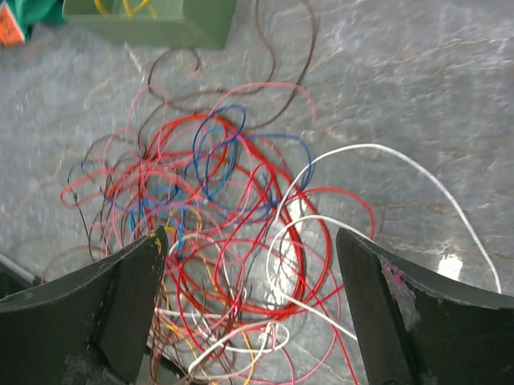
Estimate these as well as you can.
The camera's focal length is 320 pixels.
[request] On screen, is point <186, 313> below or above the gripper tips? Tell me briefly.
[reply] Point <186, 313> appears below the gripper tips in the photo.
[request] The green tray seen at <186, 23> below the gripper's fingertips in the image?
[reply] No.
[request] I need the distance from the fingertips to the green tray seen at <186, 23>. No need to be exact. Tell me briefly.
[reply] About 225 millimeters.
